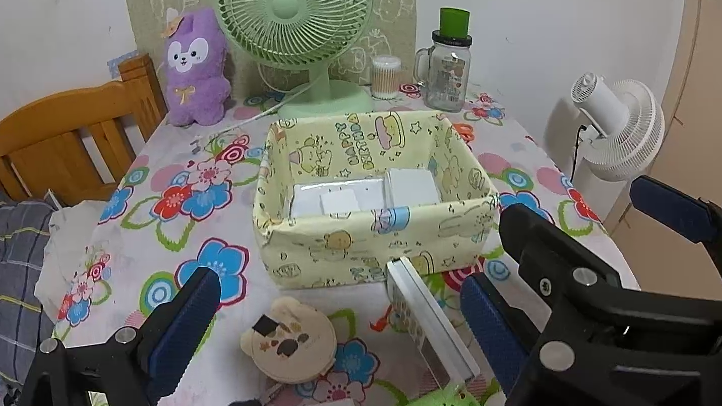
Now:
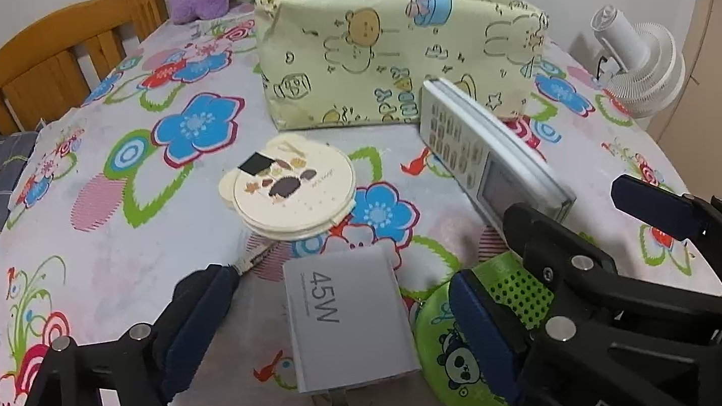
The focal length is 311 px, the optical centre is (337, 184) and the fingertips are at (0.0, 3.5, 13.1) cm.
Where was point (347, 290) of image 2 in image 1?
out of view
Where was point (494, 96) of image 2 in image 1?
[448, 259]
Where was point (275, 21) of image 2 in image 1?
[269, 239]
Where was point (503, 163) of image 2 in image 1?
[433, 348]
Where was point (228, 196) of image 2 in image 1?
[248, 352]
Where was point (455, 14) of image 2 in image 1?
[412, 222]
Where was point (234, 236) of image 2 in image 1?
[255, 377]
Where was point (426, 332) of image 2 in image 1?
out of view
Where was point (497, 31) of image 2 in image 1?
[449, 223]
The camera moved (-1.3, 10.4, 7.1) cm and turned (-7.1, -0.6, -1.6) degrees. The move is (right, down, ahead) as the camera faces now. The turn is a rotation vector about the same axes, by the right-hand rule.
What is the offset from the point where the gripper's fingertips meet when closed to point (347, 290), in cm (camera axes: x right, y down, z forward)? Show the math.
Match in image 1: out of view, so can't triangulate
Depth ≈ 11.6 cm
Right of the camera = (x − centre x) × depth ÷ focal length = (347 − 337) × 11.6 ÷ 311 = 0.4 cm
Down from the camera = (y − centre y) × depth ÷ focal length = (290 − 184) × 11.6 ÷ 311 = 4.0 cm
Offset = (right, down, depth) − fingertips = (0.4, 4.0, 11.6) − (0.0, 3.5, 13.1) = (0.4, 0.5, -1.5) cm
Would the fingertips close on that exact spot? yes
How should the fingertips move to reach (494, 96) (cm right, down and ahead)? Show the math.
Match in image 1: (448, 259)
Lens distortion: too large to triangulate
Depth ≈ 20.7 cm
Right of the camera ≈ 11.8 cm
Down from the camera ≈ -6.7 cm
Offset = (right, down, depth) − fingertips = (11.8, -6.7, 20.7) − (0.0, 3.5, 13.1) = (11.8, -10.2, 7.6) cm
Would the fingertips close on that exact spot? no
